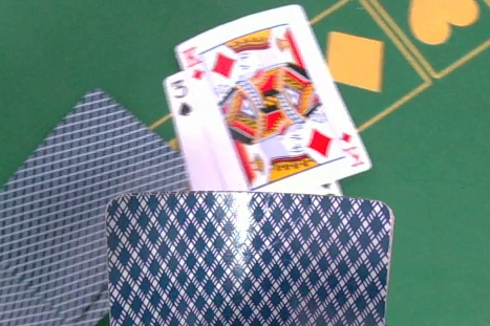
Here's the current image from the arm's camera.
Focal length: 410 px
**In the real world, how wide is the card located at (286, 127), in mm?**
60 millimetres

